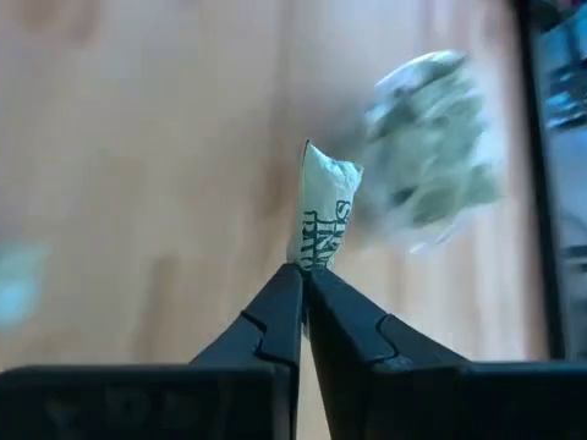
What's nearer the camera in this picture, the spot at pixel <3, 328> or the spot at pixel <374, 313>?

the spot at pixel <374, 313>

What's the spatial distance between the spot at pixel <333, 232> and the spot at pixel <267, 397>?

0.079 m

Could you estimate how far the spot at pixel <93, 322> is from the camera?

0.145 m

